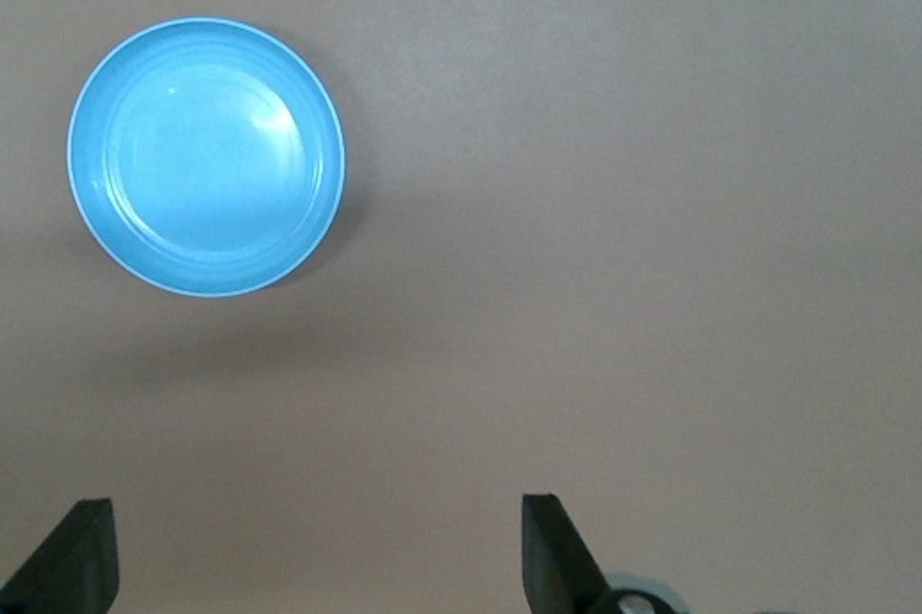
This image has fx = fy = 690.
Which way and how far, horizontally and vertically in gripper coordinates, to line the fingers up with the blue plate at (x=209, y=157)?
Go 10.1 cm left and 9.0 cm up.
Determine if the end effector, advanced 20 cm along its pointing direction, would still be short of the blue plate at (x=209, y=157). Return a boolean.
true
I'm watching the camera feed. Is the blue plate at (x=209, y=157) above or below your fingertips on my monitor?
In the photo, the blue plate at (x=209, y=157) is above the fingertips.
